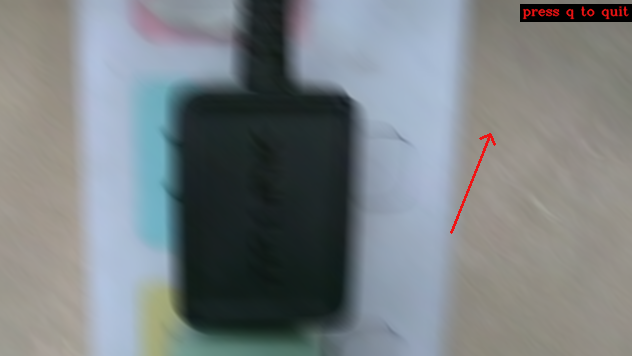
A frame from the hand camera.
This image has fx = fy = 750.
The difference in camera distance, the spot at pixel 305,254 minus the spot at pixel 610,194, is -8.3 centimeters.
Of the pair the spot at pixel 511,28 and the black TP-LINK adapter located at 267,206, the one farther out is the spot at pixel 511,28.
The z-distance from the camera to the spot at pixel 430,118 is 15.7 centimeters.
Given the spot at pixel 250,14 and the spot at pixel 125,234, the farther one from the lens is the spot at pixel 125,234.
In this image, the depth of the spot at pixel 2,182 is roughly 18.0 centimeters.
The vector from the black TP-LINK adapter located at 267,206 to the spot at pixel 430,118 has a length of 6.1 centimeters.
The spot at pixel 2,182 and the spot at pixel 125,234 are 4.2 centimeters apart.
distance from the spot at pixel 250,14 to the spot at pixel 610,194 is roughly 12.0 centimeters
